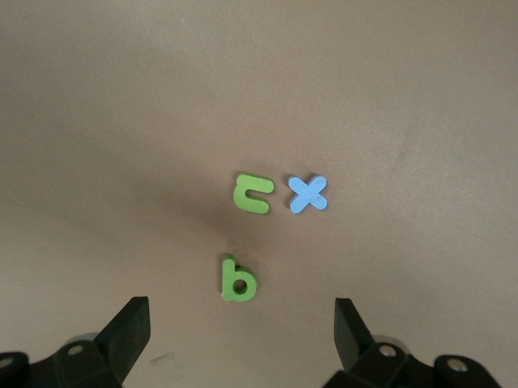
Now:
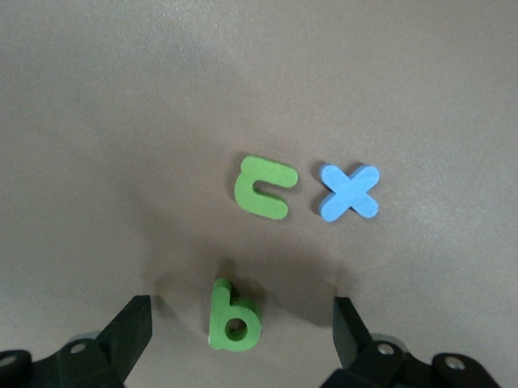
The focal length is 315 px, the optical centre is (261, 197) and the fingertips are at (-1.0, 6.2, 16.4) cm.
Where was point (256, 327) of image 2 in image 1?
[253, 285]
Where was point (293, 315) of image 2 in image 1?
[278, 276]
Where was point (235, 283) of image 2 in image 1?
[237, 255]
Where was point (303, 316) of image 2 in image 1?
[285, 276]
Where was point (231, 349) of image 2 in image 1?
[237, 300]
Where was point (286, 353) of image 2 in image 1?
[275, 301]
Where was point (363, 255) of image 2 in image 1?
[321, 233]
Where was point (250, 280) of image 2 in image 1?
[247, 253]
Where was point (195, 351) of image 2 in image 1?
[213, 303]
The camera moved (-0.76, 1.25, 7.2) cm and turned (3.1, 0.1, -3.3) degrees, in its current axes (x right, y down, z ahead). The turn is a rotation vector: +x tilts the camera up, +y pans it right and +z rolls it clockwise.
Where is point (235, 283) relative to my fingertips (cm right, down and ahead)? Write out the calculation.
Same point in image 1: (237, 255)
Lens distortion: small, but there's too little parallax to triangulate reliably
Depth ≈ 14.8 cm
Right of the camera = (x - centre x) * depth / focal length = (235 - 261) * 14.8 / 315 = -1.2 cm
Down from the camera = (y - centre y) * depth / focal length = (283 - 197) * 14.8 / 315 = 4.0 cm
Offset = (right, down, depth) - fingertips = (-1.2, 4.0, 14.8) - (-1.0, 6.2, 16.4) = (-0.2, -2.2, -1.6) cm
Between the fingers? no
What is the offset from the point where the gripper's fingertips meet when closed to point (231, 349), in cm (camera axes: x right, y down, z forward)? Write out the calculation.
Same point in image 1: (237, 300)
Lens distortion: small
With the camera's turn undone = (237, 300) rotated by (-3.1, -0.1, 3.3) degrees = (229, 318)
Parallax in y = 318 - 349 = -31 px
Pixels from centre = 318 - 197 = 121 px
Depth = (focal length * move down - pixels from centre * move ahead) / parallax = (315 * 1.25 - 121 * 7.2) / (-31) = (393.75 - 871.2) / (-31) = -477.45 / (-31) = 15.4 cm
Right of the camera = (x - centre x) * depth / focal length = (231 - 261) * 15.4 / 315 = -1.5 cm
Down from the camera = (y - centre y) * depth / focal length = (349 - 197) * 15.4 / 315 = 7.4 cm
Offset = (right, down, depth) - fingertips = (-1.5, 7.4, 15.4) - (-1.0, 6.2, 16.4) = (-0.5, 1.2, -1.0) cm
Between the fingers? maybe
